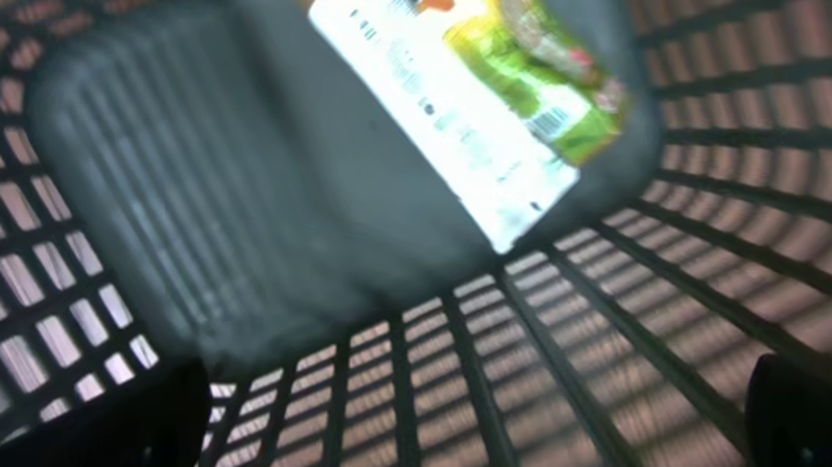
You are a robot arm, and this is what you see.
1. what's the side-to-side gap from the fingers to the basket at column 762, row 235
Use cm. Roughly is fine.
right by 14
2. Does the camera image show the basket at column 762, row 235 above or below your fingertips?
above
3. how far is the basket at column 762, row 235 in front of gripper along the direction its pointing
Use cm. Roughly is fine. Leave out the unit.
14
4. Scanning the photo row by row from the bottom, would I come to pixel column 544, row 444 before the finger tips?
yes
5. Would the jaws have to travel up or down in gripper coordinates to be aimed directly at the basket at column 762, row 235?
down
